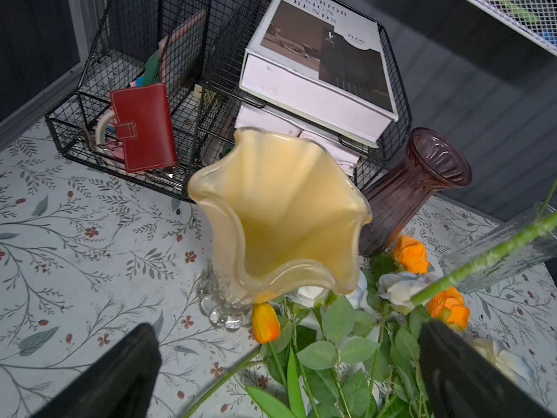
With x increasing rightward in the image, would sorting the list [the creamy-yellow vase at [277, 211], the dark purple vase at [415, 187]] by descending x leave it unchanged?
no

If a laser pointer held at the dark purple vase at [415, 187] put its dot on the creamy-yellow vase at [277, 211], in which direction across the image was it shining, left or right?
left

